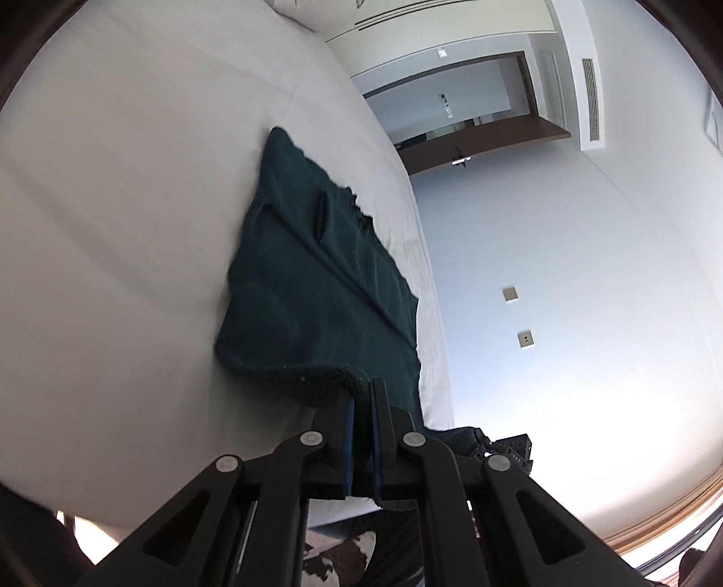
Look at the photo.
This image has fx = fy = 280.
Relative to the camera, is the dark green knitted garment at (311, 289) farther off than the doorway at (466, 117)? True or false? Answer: false
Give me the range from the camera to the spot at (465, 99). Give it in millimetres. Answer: 2867 millimetres
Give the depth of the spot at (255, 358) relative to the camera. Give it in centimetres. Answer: 20.4 centimetres
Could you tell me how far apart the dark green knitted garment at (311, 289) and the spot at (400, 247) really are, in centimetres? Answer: 53.2 centimetres
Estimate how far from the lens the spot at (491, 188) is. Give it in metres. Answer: 2.021 metres
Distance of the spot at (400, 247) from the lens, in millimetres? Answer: 779 millimetres
